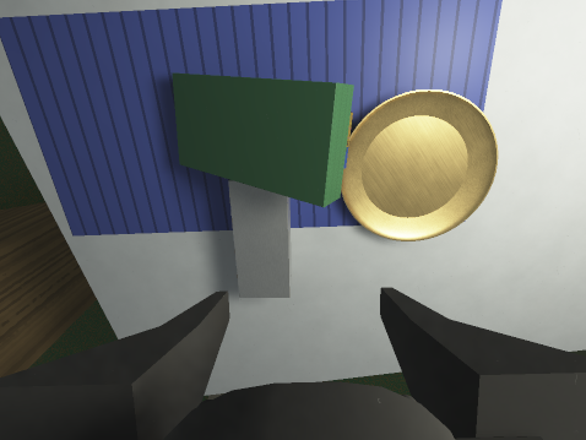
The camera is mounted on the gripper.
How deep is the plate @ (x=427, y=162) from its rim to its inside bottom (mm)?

approx. 15 millimeters

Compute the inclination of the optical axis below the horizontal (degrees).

approx. 65 degrees

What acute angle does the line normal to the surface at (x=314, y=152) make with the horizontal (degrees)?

approx. 58 degrees

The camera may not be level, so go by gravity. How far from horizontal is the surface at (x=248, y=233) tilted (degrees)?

approx. 0 degrees

